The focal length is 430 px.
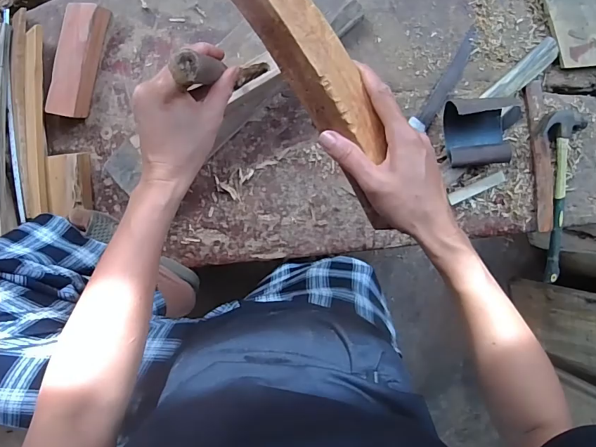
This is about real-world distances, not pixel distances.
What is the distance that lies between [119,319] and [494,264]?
121.5 cm

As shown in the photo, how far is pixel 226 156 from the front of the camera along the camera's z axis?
0.608 m

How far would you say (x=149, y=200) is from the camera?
0.329 m

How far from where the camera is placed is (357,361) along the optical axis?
0.365 m

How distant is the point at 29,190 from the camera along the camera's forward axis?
1.953 ft

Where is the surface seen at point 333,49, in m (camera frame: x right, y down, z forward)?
(0.034, -0.144, 0.340)

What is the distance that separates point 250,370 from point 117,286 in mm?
123

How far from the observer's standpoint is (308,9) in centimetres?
32.8

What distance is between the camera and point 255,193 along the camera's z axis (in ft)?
2.022

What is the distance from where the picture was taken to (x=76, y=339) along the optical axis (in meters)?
0.287

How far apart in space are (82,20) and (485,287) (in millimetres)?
611

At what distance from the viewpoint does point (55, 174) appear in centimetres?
58.2

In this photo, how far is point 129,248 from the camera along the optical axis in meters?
0.318

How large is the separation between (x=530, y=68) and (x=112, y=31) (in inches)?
24.69

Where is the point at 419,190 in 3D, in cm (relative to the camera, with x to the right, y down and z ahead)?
(9.8, -2.7, 33.6)

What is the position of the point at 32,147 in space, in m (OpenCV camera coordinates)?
(-0.406, -0.125, 0.573)
